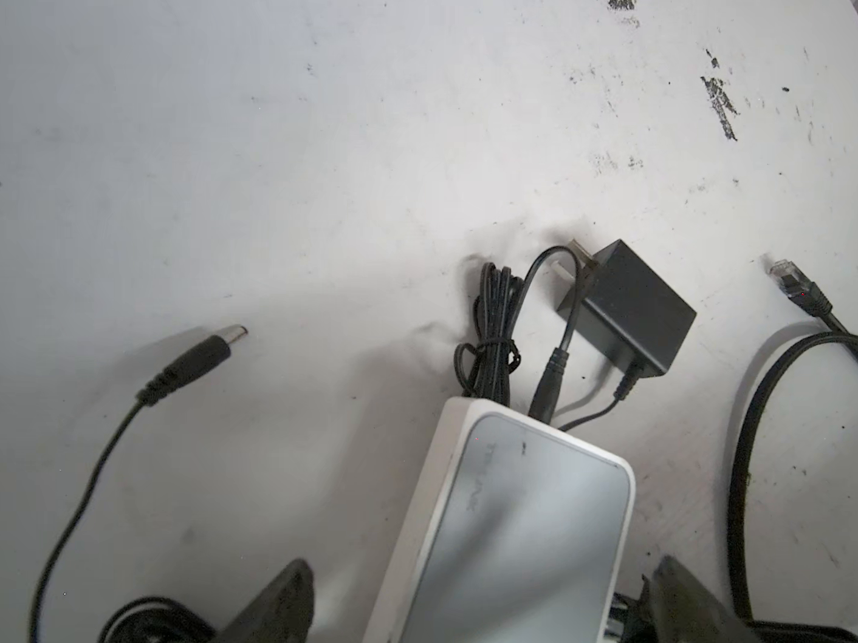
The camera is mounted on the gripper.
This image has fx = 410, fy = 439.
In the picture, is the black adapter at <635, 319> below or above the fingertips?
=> Above.
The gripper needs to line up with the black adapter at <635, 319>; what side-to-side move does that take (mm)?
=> 68 mm right.
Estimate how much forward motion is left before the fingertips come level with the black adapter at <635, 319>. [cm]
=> 9.7 cm.
